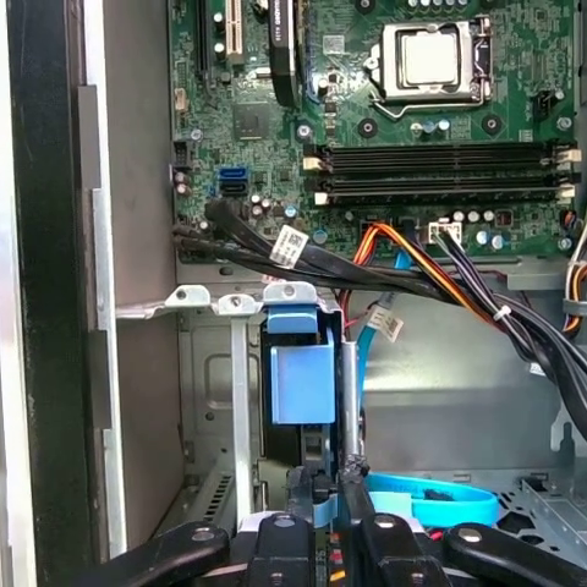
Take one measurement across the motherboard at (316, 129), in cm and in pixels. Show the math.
True span ≈ 24.4 cm
Edges: (173, 129), (574, 129)
Apparent span = 574 - 173 = 401 px
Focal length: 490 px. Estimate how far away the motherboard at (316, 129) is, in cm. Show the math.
Distance from the camera = focal length · true span / apparent span = 490 · 24.4 / 401 = 29.8 cm
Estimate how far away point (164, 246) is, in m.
0.282
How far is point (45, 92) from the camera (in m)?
0.143
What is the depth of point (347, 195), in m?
0.269
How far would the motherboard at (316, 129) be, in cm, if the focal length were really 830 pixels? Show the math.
Distance from the camera = focal length · true span / apparent span = 830 · 24.4 / 401 = 50.5 cm
